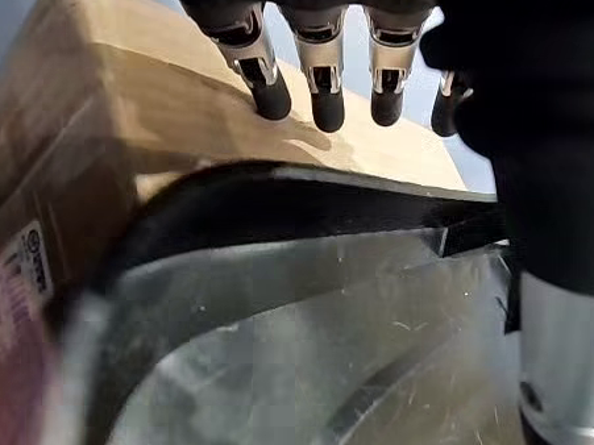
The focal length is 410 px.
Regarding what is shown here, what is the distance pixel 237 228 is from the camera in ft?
0.438

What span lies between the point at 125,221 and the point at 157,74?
5.7 centimetres

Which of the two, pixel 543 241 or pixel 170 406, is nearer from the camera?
pixel 543 241

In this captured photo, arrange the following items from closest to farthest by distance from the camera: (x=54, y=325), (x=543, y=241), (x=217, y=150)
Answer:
(x=543, y=241), (x=54, y=325), (x=217, y=150)

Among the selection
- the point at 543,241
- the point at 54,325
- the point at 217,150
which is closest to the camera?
the point at 543,241

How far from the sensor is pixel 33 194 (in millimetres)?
124

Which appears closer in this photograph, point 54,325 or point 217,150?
point 54,325

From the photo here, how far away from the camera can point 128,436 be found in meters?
0.114

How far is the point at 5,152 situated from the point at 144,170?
65 mm

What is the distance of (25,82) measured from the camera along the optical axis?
5.90 inches

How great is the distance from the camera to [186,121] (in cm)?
12.7

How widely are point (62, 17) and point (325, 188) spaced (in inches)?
3.91

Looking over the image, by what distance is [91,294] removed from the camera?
99 mm

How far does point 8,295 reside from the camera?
0.119 metres

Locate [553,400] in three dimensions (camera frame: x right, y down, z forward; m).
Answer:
(0.044, 0.030, 0.065)

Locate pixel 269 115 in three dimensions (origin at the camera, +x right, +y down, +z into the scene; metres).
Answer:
(-0.010, -0.041, 0.162)

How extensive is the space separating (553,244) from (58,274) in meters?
0.107

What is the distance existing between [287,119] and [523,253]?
0.416 ft

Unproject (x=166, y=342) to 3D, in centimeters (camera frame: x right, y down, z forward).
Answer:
(-3.9, 3.6, 12.9)

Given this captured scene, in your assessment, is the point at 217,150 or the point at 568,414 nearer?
the point at 568,414

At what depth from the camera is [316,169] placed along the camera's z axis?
0.399ft

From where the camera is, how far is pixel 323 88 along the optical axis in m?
0.154

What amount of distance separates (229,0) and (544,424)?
0.102 metres
